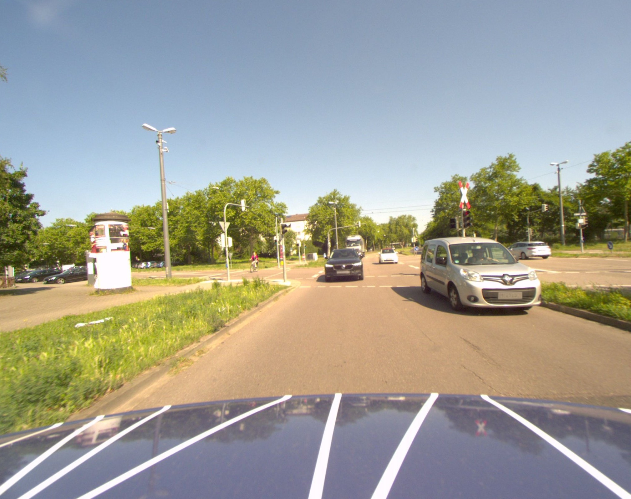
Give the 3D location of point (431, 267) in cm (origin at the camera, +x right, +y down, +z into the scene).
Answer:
(345, 53, 809)

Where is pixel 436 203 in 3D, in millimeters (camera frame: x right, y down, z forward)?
(23545, -8924, 53095)

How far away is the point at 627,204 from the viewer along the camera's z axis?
33832 mm

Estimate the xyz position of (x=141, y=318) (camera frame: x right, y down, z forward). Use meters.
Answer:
(-4.69, 1.88, 8.20)

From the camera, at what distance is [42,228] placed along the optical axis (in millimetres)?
20663

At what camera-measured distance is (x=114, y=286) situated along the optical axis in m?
15.6

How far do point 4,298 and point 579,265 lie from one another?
3271 centimetres

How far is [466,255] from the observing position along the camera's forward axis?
8448 millimetres

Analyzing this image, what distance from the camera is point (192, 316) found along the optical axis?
6681 mm

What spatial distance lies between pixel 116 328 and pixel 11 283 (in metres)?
29.8

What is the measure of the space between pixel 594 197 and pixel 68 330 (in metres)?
55.0

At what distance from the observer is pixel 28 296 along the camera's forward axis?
61.9 ft

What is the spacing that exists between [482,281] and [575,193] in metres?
57.5

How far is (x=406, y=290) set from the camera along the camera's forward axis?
34.1 ft

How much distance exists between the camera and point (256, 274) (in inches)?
965

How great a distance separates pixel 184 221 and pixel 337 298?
196ft

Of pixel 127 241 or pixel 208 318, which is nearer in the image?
pixel 208 318

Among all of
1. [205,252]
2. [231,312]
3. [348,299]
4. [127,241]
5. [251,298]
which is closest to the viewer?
[231,312]

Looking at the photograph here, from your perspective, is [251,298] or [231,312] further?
[251,298]

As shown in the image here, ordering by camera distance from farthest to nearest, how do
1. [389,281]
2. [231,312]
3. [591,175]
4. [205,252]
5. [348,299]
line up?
[205,252] → [591,175] → [389,281] → [348,299] → [231,312]

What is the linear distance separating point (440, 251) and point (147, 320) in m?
8.63

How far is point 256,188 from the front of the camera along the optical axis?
50782 mm

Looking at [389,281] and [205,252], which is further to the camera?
[205,252]
